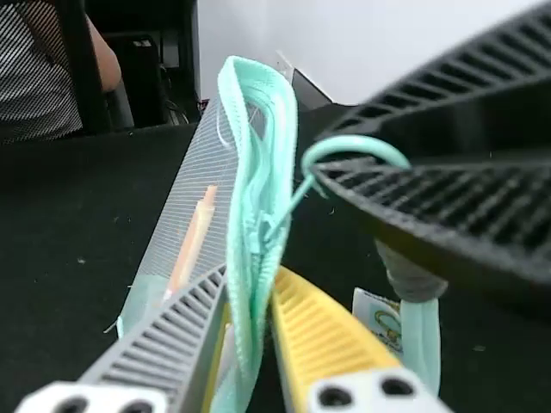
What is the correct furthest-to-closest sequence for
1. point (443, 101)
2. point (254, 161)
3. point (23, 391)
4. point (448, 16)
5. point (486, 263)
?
point (448, 16) → point (23, 391) → point (254, 161) → point (443, 101) → point (486, 263)

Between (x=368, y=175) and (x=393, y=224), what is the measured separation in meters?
0.02

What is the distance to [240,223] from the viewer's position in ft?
0.38

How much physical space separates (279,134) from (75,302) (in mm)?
290

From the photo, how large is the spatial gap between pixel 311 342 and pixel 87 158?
48.0 centimetres

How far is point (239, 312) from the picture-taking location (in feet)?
0.35

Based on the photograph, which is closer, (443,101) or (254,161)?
(443,101)

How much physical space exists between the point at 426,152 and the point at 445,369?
0.24 meters

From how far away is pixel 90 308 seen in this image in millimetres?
331

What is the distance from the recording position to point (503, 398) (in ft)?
0.86

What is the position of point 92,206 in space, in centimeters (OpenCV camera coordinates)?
(-20.1, 0.1, 42.9)

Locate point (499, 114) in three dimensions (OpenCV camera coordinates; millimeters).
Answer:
(49, -20, 85)

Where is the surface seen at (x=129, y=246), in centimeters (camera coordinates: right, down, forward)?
(-14.2, 4.1, 38.1)

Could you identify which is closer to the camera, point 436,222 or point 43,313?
point 436,222

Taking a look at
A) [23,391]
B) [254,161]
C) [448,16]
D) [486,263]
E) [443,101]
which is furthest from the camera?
[448,16]

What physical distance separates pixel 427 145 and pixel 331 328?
0.05 meters

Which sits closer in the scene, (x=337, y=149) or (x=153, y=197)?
(x=337, y=149)

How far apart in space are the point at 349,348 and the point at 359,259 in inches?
10.83

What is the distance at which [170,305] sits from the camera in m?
0.10

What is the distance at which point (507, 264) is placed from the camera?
6.2 cm

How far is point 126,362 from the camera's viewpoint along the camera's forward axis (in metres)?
0.08

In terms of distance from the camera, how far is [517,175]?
6.9cm

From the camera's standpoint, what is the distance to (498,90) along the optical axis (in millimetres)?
82
